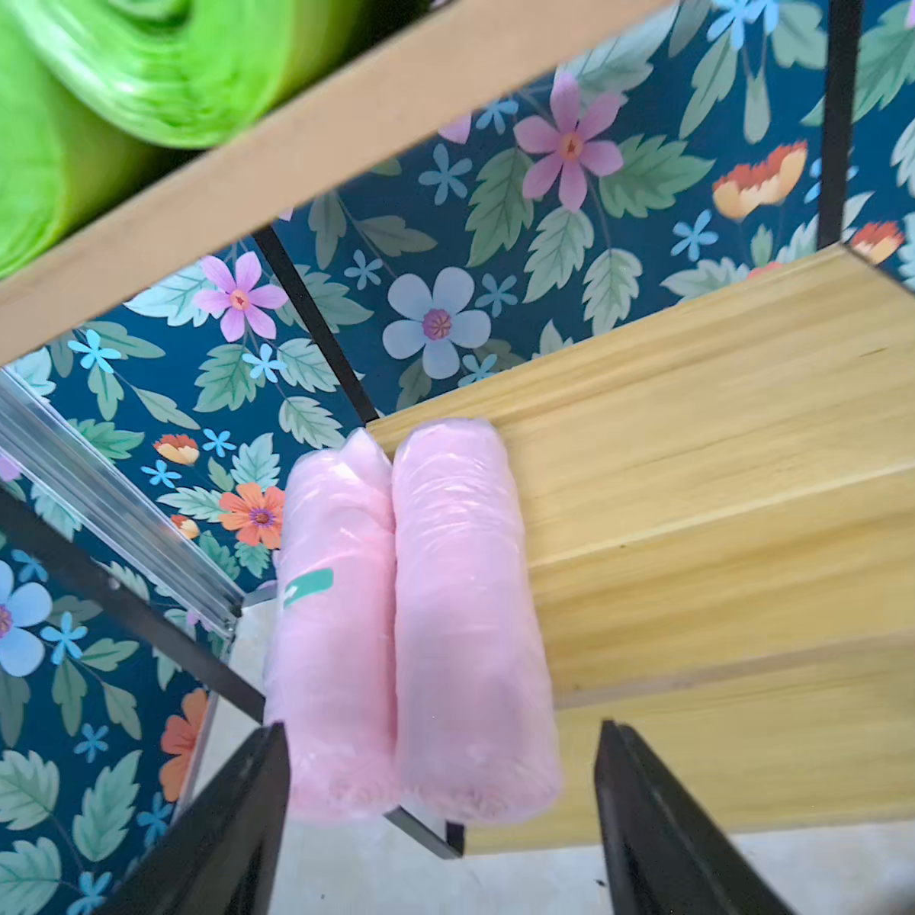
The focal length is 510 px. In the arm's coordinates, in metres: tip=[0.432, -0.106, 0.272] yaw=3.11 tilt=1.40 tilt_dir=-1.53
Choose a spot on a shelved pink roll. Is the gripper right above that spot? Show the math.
Shelved pink roll: at (476, 713)
Spot straight below the gripper: (561, 890)
Error right in the picture ≈ -0.005 m
Error up in the picture ≈ 0.024 m
Picture right, in the arm's axes = (cos(yaw), sin(yaw)) = (cos(3.11), sin(3.11)) = (-1.000, 0.032)
Picture up, in the arm's axes = (-sin(yaw), cos(yaw)) = (-0.032, -1.000)
Move = error right × picture right + error up × picture up = -0.005 × (-1.000, 0.032) + 0.024 × (-0.032, -1.000) = (0.004, -0.024) m
New position = tip + move = (0.432, -0.106) + (0.004, -0.024) = (0.436, -0.130) m
Length of the move = √(0.004² + (-0.024)²) = 0.024 m
Lined up (within 0.02 m)? 0.024 ≥ 0.02, so no
